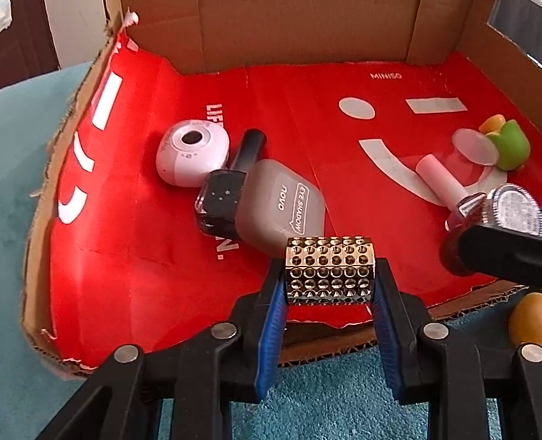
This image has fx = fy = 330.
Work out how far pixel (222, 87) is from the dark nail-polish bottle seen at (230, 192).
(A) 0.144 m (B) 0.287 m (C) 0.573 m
A
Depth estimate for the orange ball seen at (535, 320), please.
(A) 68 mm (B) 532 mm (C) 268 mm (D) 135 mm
D
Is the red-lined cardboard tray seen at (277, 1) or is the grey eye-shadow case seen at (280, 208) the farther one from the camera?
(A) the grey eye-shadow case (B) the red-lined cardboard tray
B
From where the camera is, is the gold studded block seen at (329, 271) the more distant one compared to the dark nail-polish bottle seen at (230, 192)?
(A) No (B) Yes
A
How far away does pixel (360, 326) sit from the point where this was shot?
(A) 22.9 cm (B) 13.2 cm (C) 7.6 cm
B
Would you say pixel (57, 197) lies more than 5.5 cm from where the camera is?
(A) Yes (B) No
A
